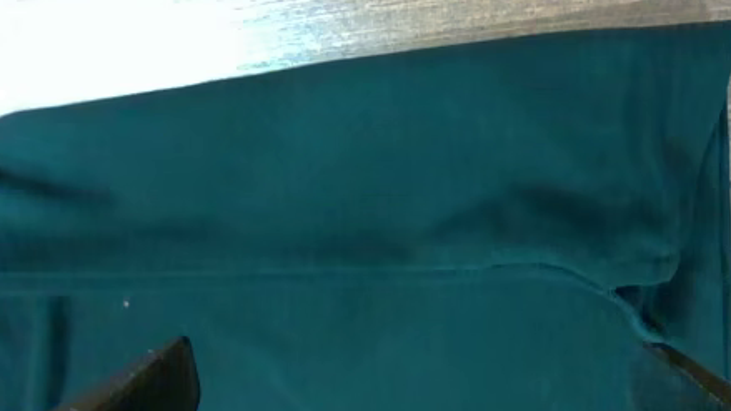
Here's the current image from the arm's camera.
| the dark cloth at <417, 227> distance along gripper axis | 0.140 m |
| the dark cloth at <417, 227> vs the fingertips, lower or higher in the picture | higher |
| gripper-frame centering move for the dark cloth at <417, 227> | 0.004 m to the left and 0.055 m down |
